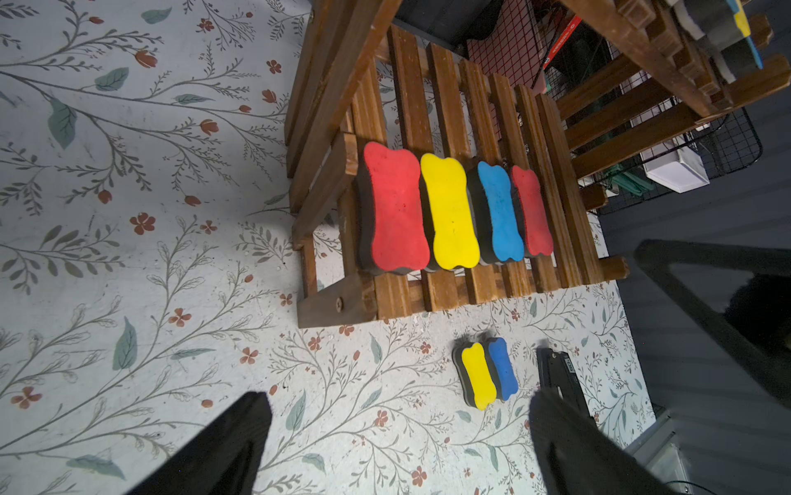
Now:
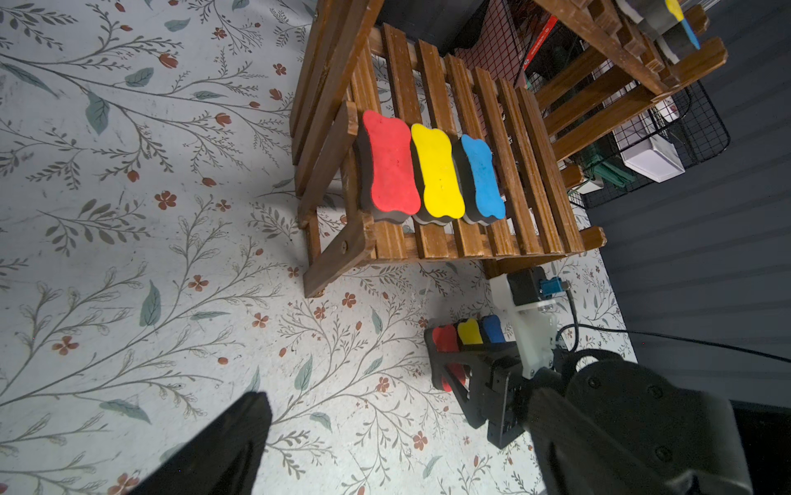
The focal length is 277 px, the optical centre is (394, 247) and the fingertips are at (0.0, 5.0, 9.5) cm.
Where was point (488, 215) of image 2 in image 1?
[505, 258]
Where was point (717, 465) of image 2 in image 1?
out of view
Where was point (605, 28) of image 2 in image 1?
[662, 50]
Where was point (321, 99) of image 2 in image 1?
[316, 117]
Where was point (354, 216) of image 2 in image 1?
[352, 274]
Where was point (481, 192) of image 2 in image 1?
[499, 232]
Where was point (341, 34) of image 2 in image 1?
[339, 48]
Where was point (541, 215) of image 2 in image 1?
[559, 244]
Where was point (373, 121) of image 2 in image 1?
[376, 156]
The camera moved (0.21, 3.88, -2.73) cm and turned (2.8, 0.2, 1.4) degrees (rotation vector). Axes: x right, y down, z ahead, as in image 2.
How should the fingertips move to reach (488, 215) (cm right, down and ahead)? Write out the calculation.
Match in image 1: (505, 258)
Lens distortion: small
Without the rotation = (505, 258) rotated by (-2.8, -0.2, -1.4) degrees = (505, 269)
Shift in y = 269 - 215 = 54 px
Pixels from centre = 269 - 247 = 22 px
Depth = (focal length · move down - pixels from centre · move ahead) / shift = (277 · 3.88 - 22 · (-2.73)) / 54 = (1074.76 - (-60.06)) / 54 = 1134.82 / 54 = 21.0 cm
Right of the camera = (x - centre x) · depth / focal length = (488 - 394) · 21.0 / 277 = 7.1 cm
Down from the camera = (y - centre y) · depth / focal length = (215 - 247) · 21.0 / 277 = -2.4 cm
From the fingertips = (right, down, depth) - fingertips = (7.1, -2.4, 21.0) - (0.0, 5.0, 9.5) = (7.1, -7.4, 11.5) cm
Would the fingertips close on that exact spot? no
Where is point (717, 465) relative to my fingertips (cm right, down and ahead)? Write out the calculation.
Match in image 1: out of view, so can't triangulate
Estimated depth ≈ 11.5 cm
Right of the camera ≈ 13.4 cm
Down from the camera ≈ 8.5 cm
From the fingertips = (right, down, depth) - fingertips = (13.4, 8.5, 11.5) - (0.0, 5.0, 9.5) = (13.4, 3.5, 2.0) cm
Would the fingertips close on that exact spot? no
